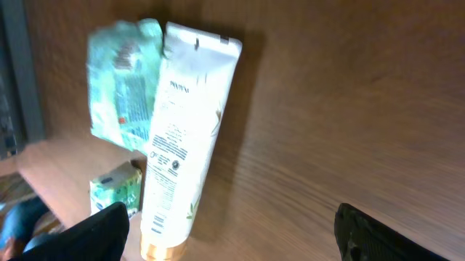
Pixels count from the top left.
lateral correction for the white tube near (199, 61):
left
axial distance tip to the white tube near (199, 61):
4 in
